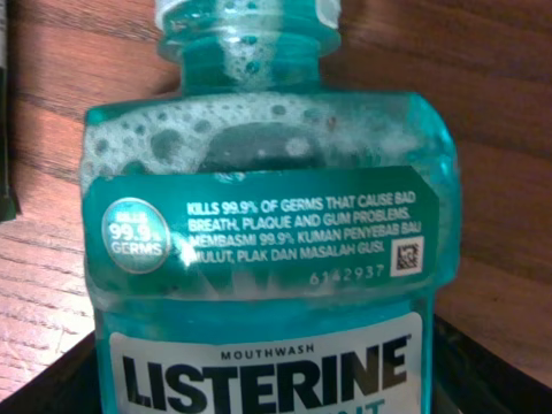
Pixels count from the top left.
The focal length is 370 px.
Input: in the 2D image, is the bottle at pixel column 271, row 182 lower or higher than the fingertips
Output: Higher.
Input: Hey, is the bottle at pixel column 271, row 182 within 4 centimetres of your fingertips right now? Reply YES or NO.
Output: NO.
